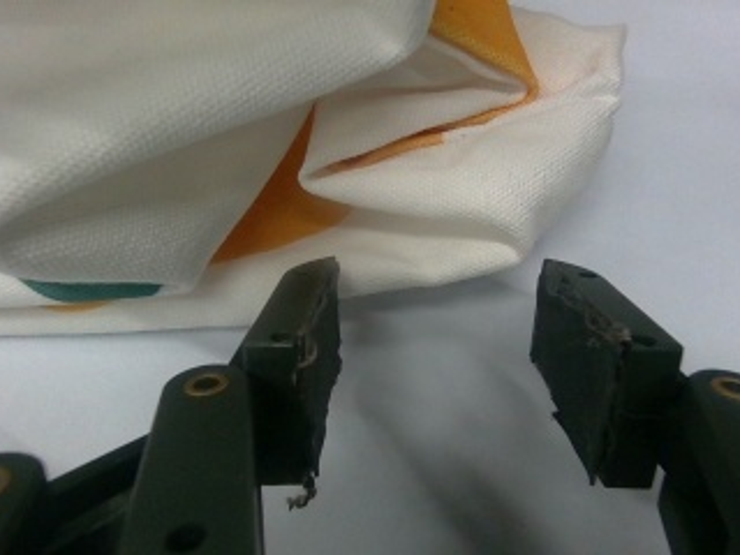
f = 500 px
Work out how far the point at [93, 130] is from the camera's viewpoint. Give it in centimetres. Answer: About 7.2 centimetres.
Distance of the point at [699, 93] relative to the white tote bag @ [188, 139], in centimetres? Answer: About 17.2 centimetres.
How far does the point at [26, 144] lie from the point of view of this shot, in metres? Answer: Somewhere near 0.072 metres.
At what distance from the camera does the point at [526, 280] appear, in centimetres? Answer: Roughly 13.3 centimetres from the viewpoint.
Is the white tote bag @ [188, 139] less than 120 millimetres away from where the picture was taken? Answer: yep
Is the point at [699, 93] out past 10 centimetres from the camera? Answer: yep
